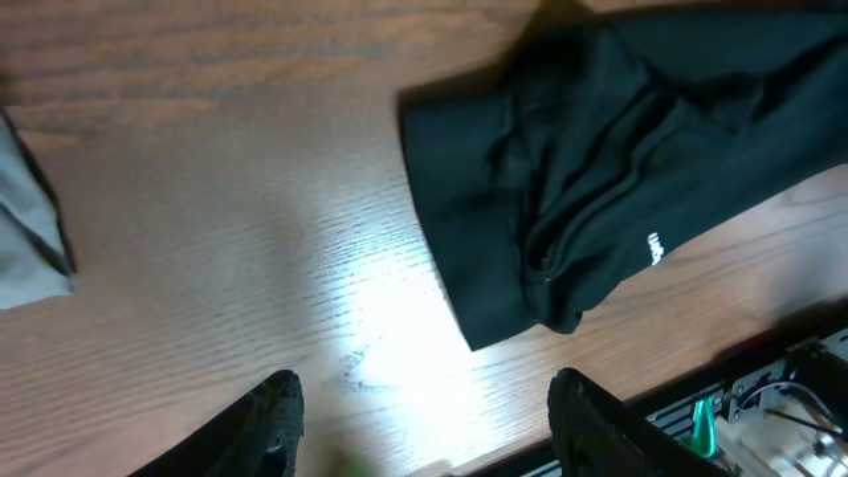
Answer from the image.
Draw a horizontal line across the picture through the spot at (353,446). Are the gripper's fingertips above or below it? above
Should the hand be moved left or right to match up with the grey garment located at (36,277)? left
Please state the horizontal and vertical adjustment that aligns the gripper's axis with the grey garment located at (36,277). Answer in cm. 20.7 centimetres left, 4.6 centimetres down
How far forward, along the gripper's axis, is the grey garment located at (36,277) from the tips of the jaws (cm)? ~12.3 centimetres
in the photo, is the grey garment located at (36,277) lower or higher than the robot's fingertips higher
